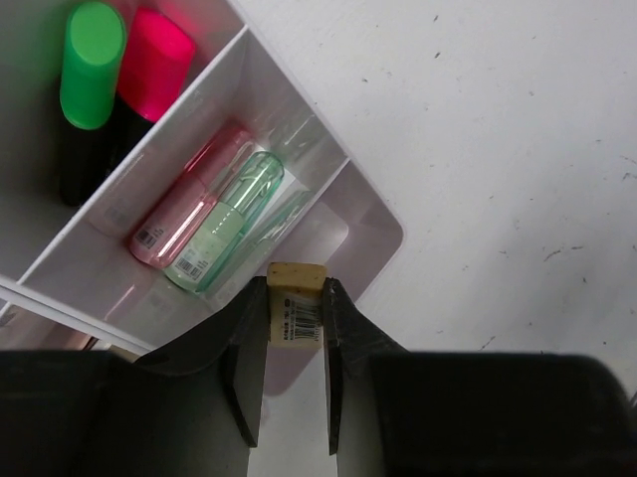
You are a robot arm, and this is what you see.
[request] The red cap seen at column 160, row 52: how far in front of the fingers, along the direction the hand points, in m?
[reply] 0.056 m
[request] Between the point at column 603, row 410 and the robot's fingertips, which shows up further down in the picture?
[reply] the point at column 603, row 410
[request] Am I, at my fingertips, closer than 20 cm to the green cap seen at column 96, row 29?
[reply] yes
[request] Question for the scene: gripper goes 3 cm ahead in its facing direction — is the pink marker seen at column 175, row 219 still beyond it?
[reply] yes
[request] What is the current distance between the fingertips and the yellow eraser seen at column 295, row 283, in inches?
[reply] 0.5 in
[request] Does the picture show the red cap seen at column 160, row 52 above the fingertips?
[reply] yes
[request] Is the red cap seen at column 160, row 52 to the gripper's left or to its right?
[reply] left
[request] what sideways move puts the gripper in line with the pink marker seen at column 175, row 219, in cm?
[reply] 6.3 cm to the left
